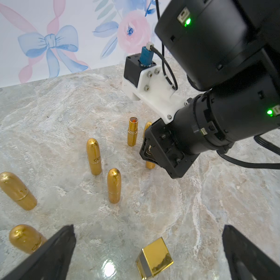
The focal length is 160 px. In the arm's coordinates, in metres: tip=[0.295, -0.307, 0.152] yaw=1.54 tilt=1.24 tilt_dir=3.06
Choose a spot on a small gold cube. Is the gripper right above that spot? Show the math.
Small gold cube: at (155, 256)
Going straight down, the gripper lands at: (134, 269)
Gap right in the image ≈ 0.015 m
Gap up in the image ≈ 0.000 m
Image right, in the arm's axes = (cos(yaw), sin(yaw)) = (cos(1.54), sin(1.54)) = (0.031, 1.000)
Image up, in the arm's axes = (-sin(yaw), cos(yaw)) = (-1.000, 0.031)
Move = gap right × image right + gap up × image up = 0.015 × (0.031, 1.000) + 0.000 × (-1.000, 0.031) = (0.000, 0.015) m
Goal = tip + move = (0.295, -0.307) + (0.000, 0.015) = (0.295, -0.292) m
Distance to move = √(0.000² + 0.015²) = 0.015 m
Lined up (within 0.02 m)? 0.015 < 0.02, so yes
